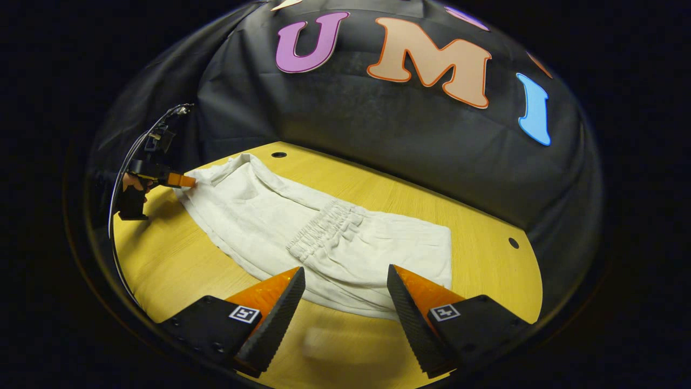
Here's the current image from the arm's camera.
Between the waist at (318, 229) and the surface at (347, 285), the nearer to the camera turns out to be the surface at (347, 285).
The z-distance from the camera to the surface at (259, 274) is 20.4 cm.
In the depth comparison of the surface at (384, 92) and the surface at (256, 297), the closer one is the surface at (256, 297).
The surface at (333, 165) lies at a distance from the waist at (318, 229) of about 37.4 cm.
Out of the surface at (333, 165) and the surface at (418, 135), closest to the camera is the surface at (418, 135).
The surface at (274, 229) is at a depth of 27.7 cm.
